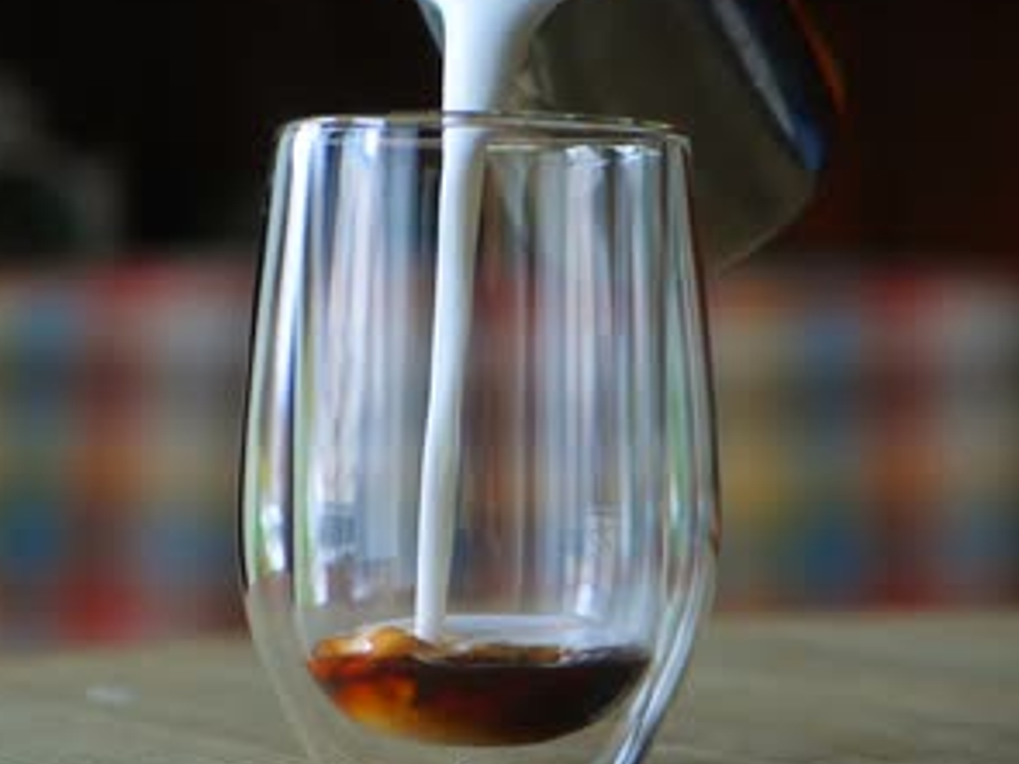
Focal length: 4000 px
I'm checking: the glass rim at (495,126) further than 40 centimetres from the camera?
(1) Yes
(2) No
(1) Yes
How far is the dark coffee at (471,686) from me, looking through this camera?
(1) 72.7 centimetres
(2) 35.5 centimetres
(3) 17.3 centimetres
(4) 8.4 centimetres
(1) 72.7 centimetres
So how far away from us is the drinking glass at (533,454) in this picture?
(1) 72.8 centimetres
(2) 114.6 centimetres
(1) 72.8 centimetres
